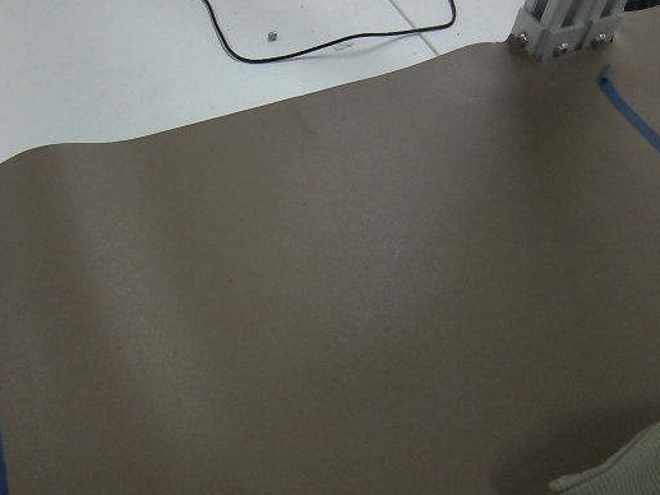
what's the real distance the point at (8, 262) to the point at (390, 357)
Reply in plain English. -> Roughly 19.6 cm.
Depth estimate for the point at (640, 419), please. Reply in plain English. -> Close to 26.9 cm.
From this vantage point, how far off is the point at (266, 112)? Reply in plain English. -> Somewhere near 36.9 cm.
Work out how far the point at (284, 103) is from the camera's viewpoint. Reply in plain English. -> About 37.5 cm from the camera.
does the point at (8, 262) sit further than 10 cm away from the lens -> Yes
